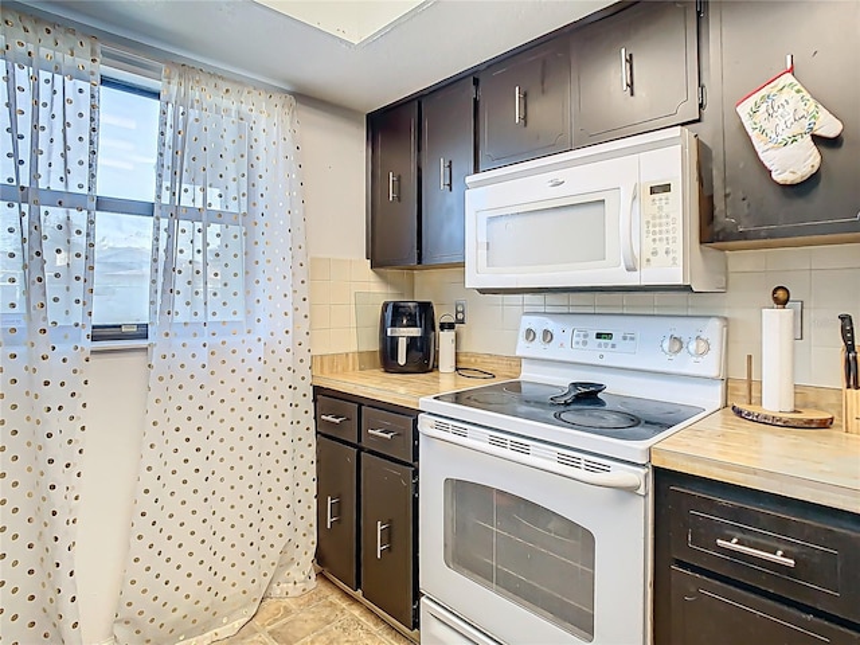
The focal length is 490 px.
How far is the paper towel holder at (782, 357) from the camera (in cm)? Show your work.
Endpoints: (777, 285), (828, 428)
True size: about 41.3 cm
Size in pixels = sqrt((828 - 777)^2 + (428 - 285)^2) = 152 px
Distance = focal length * true size / size in pixels = 490 * 41.3 / 152 = 133.1 cm
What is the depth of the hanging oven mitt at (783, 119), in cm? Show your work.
Endpoints: (762, 85), (818, 170)
True size: about 25.0 cm
Size in pixels = sqrt((818 - 762)^2 + (170 - 85)^2) = 102 px
Distance = focal length * true size / size in pixels = 490 * 25.0 / 102 = 120.1 cm
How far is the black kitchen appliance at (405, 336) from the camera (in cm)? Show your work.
Endpoints: (408, 300), (408, 373)
True size: about 33.8 cm
Size in pixels = 373 - 300 = 73 px
Distance = focal length * true size / size in pixels = 490 * 33.8 / 73 = 226.9 cm
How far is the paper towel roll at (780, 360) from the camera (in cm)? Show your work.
Endpoints: (778, 308), (777, 412)
True size: about 28.8 cm
Size in pixels = sqrt((778 - 777)^2 + (412 - 308)^2) = 104 px
Distance = focal length * true size / size in pixels = 490 * 28.8 / 104 = 135.7 cm
